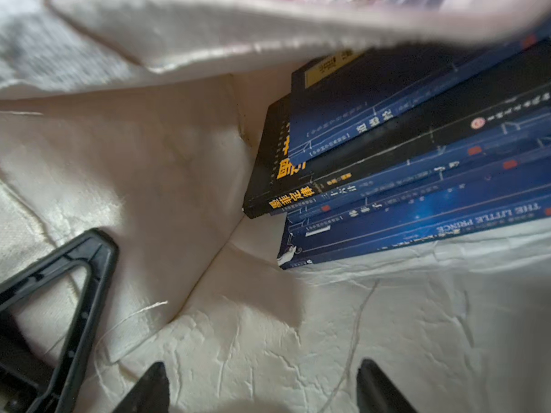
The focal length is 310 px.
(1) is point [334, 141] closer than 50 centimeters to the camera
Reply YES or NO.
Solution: YES.
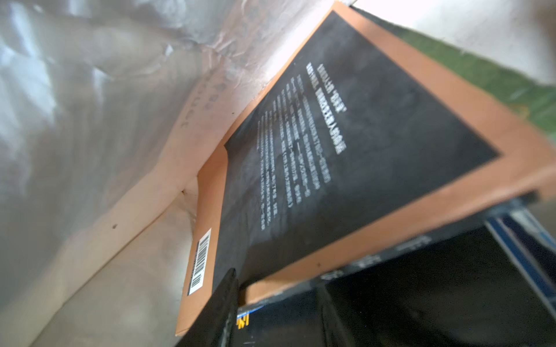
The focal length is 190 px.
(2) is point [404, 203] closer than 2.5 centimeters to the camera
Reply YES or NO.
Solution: NO.
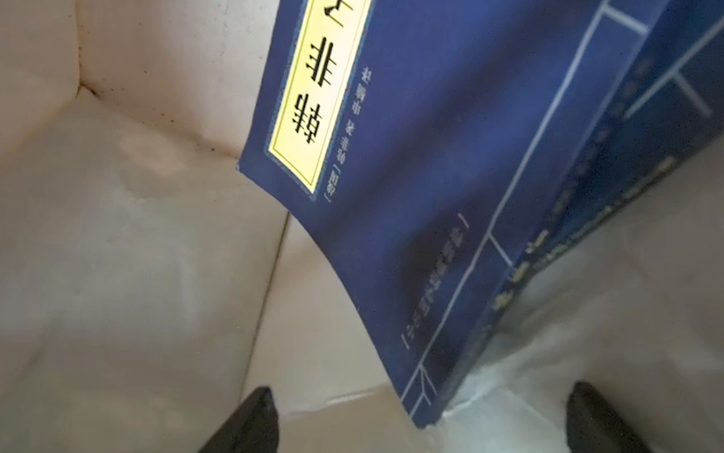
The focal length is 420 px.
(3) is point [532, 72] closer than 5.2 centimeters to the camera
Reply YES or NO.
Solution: NO.
